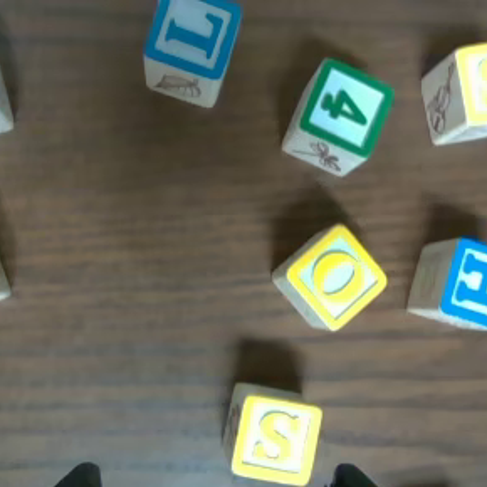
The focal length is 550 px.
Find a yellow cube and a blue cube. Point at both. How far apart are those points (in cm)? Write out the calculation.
Yellow cube: at (331, 277), depth ≈ 20.4 cm
Blue cube: at (197, 41), depth ≈ 20.0 cm
Offset in the image plane ≈ 10.0 cm
Depth offset = 20.4 − 20.0 = 0.4 cm
Distance = √(offset in the image plane² + depth offset²) = √(10.0² + 0.4²) = 10.0 cm
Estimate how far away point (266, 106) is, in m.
0.232
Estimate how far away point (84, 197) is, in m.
0.226
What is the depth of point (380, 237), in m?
0.237
